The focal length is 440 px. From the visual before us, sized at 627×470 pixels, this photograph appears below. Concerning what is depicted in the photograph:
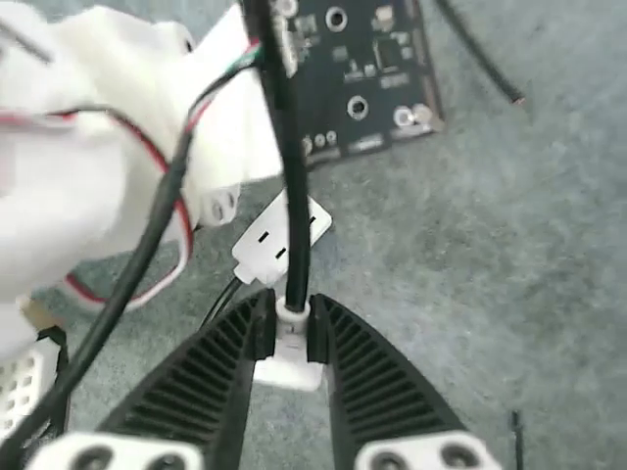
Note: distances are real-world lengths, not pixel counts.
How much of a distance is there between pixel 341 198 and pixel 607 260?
15.0 centimetres

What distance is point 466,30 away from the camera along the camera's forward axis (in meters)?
0.23

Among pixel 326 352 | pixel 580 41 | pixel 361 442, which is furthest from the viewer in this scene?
pixel 580 41

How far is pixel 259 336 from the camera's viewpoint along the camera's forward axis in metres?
0.12

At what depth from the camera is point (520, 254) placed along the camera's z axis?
24.5cm

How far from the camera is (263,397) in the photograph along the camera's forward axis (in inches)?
10.18

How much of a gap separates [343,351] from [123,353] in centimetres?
19.2

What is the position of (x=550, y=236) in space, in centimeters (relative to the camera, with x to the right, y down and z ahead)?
(13.1, 0.3, 24.3)

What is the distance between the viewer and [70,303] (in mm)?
248

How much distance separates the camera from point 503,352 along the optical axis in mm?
252

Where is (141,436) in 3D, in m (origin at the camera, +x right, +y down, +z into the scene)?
(-0.029, 0.036, 0.079)

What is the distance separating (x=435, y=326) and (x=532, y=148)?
0.359ft

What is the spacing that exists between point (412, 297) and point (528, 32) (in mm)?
151

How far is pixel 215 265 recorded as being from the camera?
0.25 metres

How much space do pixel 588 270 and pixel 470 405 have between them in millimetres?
100

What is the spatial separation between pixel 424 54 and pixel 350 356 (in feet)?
0.60

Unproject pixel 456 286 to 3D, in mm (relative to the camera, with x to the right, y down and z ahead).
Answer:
(82, 31, 248)

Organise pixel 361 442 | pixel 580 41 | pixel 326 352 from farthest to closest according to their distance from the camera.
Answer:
pixel 580 41, pixel 326 352, pixel 361 442

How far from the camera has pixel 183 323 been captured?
253 millimetres

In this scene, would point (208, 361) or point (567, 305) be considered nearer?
point (208, 361)

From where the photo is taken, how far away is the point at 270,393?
25.8 cm

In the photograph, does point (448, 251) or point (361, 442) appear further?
point (448, 251)
